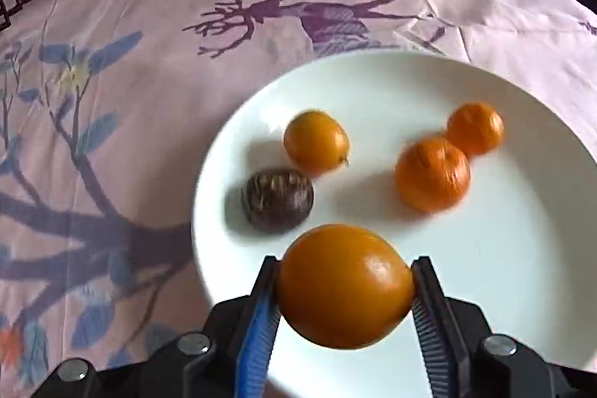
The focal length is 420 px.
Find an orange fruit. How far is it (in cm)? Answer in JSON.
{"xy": [343, 285], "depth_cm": 10.2}
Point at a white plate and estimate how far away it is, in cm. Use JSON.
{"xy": [535, 244], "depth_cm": 23.8}
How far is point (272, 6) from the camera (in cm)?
38.5
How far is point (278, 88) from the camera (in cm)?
26.7
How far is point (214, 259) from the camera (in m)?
0.195
